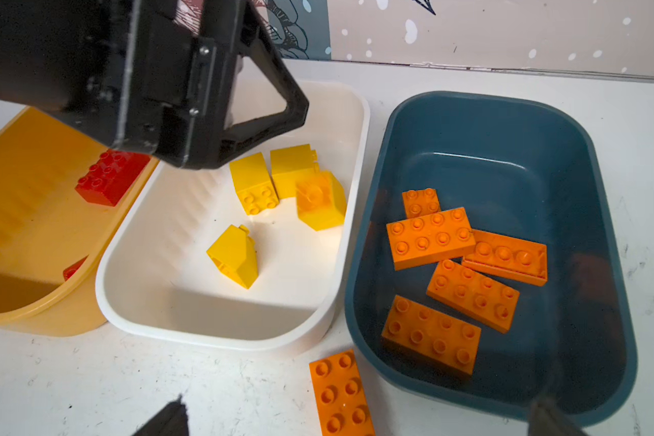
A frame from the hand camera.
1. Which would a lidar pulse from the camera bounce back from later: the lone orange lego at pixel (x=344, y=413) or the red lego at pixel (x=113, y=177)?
the red lego
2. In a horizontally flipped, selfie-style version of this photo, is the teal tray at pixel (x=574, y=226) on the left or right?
left
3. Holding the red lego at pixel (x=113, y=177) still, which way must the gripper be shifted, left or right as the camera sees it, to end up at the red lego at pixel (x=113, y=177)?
left
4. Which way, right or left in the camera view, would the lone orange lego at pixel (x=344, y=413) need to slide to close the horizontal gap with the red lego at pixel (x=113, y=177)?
left
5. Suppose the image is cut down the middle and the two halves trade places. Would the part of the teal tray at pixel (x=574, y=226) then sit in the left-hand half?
yes
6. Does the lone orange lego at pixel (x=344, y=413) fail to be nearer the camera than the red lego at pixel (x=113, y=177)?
no
